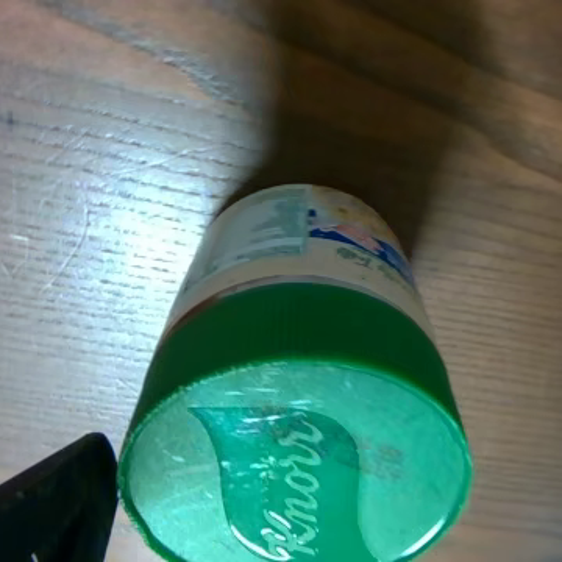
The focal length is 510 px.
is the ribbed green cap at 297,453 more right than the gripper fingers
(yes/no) No.
